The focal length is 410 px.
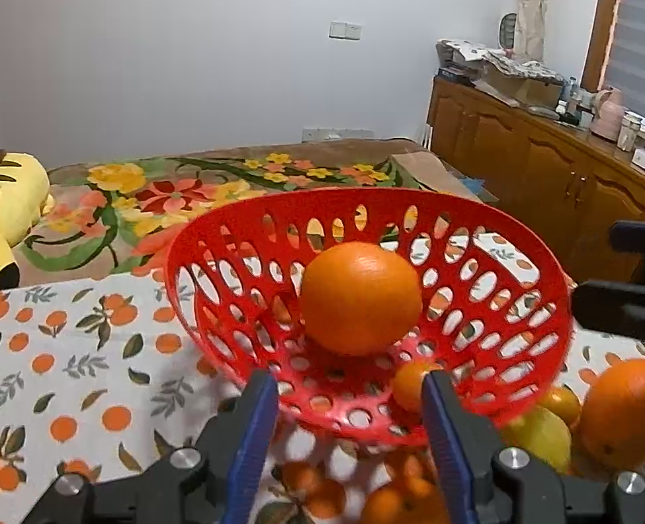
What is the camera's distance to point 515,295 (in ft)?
0.885

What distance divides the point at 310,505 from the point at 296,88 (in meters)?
2.108

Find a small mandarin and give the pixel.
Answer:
[412, 386]

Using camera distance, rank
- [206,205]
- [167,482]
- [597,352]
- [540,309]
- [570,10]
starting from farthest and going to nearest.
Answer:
[570,10] > [206,205] > [597,352] > [540,309] > [167,482]

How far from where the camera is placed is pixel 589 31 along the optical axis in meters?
1.479

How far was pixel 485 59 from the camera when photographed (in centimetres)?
172.2

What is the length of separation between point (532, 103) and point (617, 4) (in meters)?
0.787

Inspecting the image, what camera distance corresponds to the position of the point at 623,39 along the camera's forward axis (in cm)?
135.0

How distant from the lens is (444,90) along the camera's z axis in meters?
2.105

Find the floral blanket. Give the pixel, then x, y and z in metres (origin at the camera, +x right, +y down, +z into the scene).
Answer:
[223, 187], at (-0.290, -0.217, 1.158)

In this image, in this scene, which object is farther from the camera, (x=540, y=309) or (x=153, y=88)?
(x=153, y=88)

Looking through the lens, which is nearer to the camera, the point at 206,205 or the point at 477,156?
the point at 206,205

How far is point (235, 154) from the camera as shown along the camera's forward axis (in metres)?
1.350

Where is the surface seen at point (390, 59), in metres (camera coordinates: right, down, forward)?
(0.363, -1.141, 2.055)

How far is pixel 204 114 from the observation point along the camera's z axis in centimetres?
194.6

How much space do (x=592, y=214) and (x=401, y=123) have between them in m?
1.336

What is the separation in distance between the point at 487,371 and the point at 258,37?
2.007 m

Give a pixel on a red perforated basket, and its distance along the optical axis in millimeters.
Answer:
(488, 366), 251 millimeters

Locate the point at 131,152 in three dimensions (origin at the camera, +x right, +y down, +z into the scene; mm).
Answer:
(-1009, -577, 1926)

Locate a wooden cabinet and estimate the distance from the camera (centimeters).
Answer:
[554,168], 145.4 centimeters

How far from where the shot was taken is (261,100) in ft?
6.573
